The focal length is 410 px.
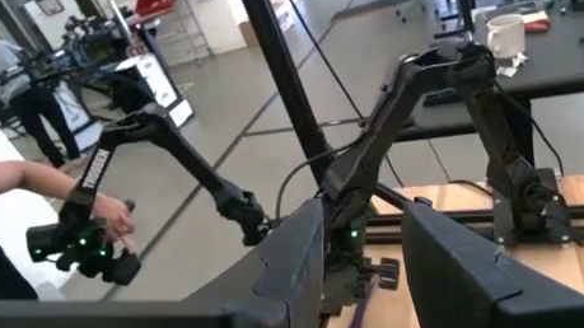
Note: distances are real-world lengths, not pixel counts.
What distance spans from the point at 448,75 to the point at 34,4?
6.061 meters

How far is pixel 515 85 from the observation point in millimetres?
935

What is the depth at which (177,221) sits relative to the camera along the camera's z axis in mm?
3089

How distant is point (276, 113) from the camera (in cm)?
402.8

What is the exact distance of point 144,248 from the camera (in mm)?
2962

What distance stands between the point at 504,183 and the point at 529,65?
474mm

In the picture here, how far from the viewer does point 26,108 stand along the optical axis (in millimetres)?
4028

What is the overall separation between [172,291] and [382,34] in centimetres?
362.3

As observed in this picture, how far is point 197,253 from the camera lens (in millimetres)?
2692

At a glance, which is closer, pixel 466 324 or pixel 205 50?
pixel 466 324

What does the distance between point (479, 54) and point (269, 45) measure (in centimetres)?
33.7

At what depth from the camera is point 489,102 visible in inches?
23.65

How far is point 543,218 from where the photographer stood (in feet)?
2.338

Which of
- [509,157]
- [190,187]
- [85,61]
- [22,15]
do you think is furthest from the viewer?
[22,15]

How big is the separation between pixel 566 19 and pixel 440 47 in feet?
2.766

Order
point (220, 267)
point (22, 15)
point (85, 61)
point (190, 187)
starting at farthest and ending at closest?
point (22, 15), point (85, 61), point (190, 187), point (220, 267)

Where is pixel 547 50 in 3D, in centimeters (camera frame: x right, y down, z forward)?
(67.4, -30.0, 101.1)

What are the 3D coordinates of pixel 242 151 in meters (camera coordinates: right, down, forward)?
(-0.420, -0.108, 3.631)

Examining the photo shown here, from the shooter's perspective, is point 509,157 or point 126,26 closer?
point 509,157

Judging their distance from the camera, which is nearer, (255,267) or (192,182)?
(255,267)

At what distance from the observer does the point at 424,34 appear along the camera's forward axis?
13.848 feet

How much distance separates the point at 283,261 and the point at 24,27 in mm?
6436

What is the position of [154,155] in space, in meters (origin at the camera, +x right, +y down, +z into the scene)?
(-1.383, -0.089, 4.320)
